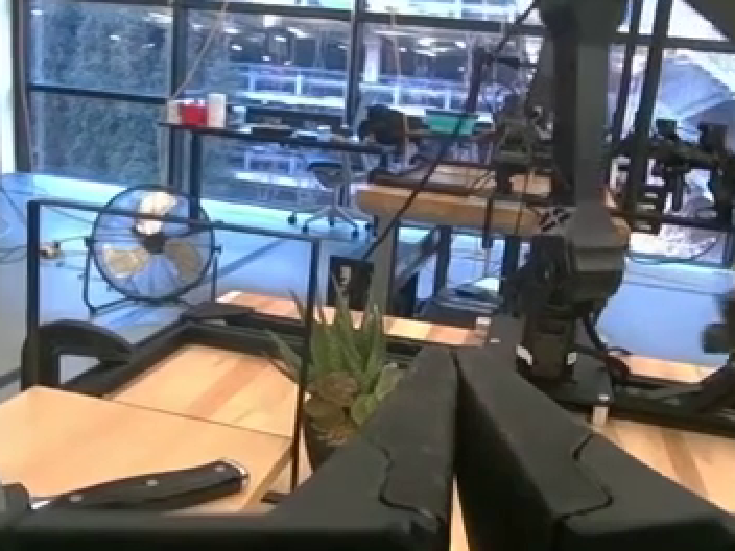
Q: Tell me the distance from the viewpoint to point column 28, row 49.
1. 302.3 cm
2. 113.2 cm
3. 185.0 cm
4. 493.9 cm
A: 4.
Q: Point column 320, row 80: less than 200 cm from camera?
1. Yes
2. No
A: 2.
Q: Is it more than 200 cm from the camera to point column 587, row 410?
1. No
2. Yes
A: 1.
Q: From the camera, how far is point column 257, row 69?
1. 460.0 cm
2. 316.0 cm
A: 1.
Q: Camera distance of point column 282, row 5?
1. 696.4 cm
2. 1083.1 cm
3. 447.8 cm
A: 3.
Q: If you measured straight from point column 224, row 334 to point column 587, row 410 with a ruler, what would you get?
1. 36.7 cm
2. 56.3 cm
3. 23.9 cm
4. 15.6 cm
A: 1.
